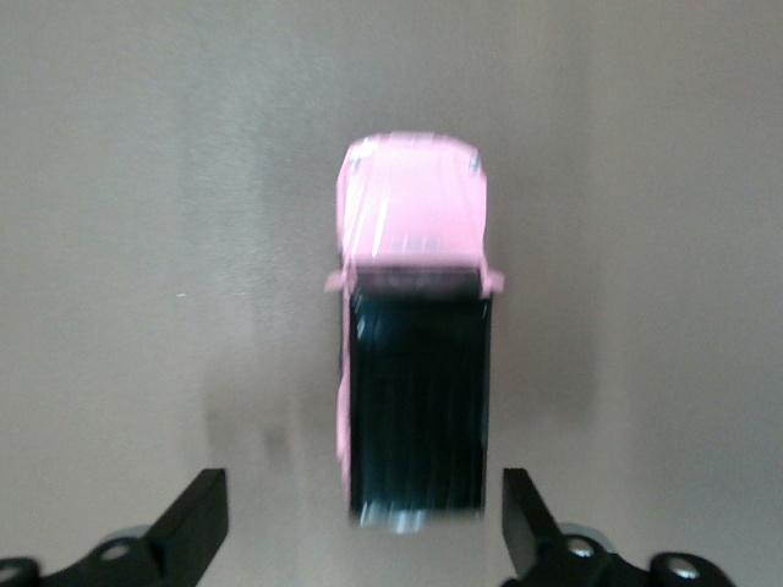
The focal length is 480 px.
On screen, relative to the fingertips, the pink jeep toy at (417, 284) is higher.
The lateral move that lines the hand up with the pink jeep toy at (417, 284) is 0.017 m to the right.
